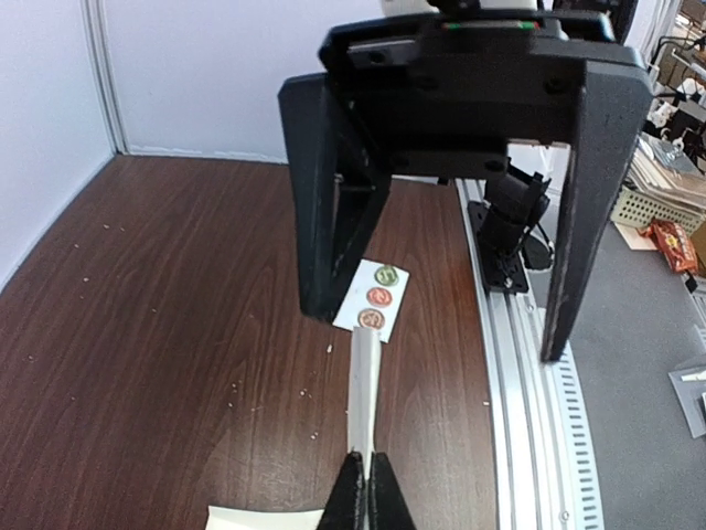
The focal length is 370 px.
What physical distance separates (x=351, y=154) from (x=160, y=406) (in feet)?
1.118

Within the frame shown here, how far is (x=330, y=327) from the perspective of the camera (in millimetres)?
424

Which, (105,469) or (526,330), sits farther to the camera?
(526,330)

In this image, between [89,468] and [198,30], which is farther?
[198,30]

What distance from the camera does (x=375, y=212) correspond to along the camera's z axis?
0.147 meters

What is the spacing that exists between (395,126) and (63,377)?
1.459 feet

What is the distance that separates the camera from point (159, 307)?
0.410 meters

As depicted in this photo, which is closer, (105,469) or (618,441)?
(105,469)

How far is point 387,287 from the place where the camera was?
1.545 ft

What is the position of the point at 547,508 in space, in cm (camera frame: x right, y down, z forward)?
(18.8, 23.6, 29.5)

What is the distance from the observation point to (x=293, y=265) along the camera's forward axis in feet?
1.581

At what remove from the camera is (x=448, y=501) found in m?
0.302

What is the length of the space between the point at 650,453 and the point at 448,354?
0.995 feet

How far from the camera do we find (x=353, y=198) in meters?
0.146

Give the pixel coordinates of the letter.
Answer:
(364, 381)

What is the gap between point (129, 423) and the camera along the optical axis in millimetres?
311

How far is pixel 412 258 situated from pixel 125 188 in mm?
515

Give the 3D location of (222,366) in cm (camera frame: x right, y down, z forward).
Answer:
(-15.2, 9.7, 37.4)
